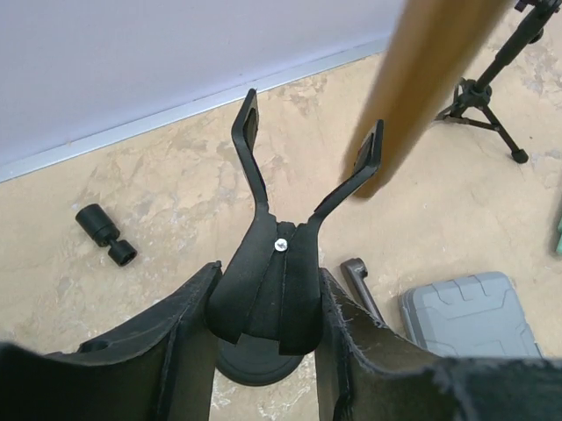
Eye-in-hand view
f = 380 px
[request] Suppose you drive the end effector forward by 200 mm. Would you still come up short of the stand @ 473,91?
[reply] Yes.
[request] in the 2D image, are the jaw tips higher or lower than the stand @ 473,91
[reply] Lower.
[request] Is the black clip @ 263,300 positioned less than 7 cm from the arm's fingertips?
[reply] Yes.
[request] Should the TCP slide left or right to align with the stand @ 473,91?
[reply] Right.
